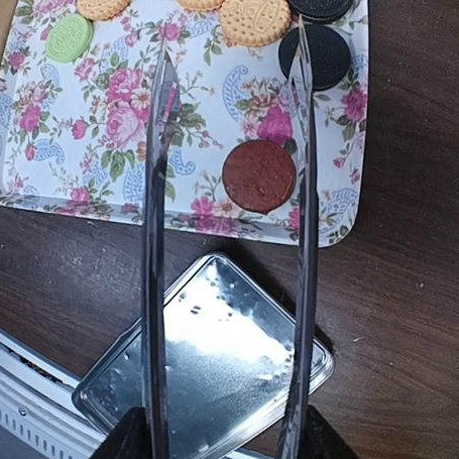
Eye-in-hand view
Question: Would a person carrying the yellow cookie seen at [250, 22] over to the floral tray seen at [67, 150] have to move it toward the right or the left side of the photo?
Answer: left

Question: On the screen, which way vertically is the floral tray seen at [67, 150] from the black cookie seen at [329, 49]? Up or down?
Answer: down

Question: Measured from the black cookie seen at [329, 49], is the dark red cookie seen at [259, 171] up or down in the camera frame?
Answer: down

Question: Would the robot find the dark red cookie seen at [259, 171] narrow enough for its fingers, which open to 3 centimetres?
Answer: no

Question: Going by the photo, to move the floral tray seen at [67, 150] to where the dark red cookie seen at [259, 171] is, would you go right or left?
Answer: right

Question: which direction does the black cookie seen at [329, 49] need to be dragged to reach the yellow cookie seen at [250, 22], right or left?
Answer: left

Question: Direction in the image for moving the floral tray seen at [67, 150] to the yellow cookie seen at [250, 22]? Answer up or down.
Answer: up

